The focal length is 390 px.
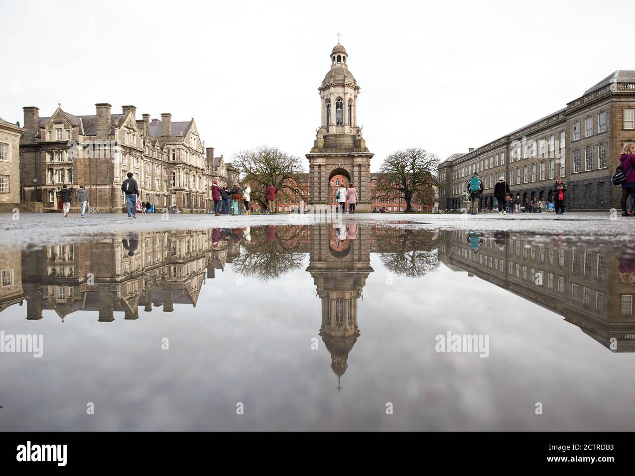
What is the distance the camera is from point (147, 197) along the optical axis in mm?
58412

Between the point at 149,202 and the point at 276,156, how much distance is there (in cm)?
2085

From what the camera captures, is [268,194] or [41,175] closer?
[268,194]

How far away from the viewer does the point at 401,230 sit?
8472mm

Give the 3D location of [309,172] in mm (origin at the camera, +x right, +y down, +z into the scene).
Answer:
(-765, -6298, 37152)

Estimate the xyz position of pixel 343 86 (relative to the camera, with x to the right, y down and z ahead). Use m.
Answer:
(2.56, -15.03, 38.61)

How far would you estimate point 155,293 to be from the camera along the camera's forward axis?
87.2 inches

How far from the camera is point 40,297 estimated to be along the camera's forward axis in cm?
211

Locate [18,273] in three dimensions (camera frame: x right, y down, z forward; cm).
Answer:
(-215, 25, 279)

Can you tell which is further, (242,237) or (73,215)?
(73,215)

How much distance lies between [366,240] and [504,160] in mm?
68405

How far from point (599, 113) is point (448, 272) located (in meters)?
48.2

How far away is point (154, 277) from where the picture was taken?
2722 mm

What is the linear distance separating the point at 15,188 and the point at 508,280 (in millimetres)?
44295

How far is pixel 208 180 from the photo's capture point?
79556 millimetres

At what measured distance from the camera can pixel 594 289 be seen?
7.42 feet

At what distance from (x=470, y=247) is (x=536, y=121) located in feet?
203

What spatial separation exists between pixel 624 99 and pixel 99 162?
5845 cm

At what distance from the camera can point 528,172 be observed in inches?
2312

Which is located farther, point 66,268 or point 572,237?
point 572,237

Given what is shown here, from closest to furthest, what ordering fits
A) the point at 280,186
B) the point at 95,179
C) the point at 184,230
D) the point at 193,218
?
the point at 184,230, the point at 193,218, the point at 95,179, the point at 280,186

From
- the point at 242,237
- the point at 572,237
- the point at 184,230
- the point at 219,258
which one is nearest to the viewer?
the point at 219,258

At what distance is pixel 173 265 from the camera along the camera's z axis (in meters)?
3.31
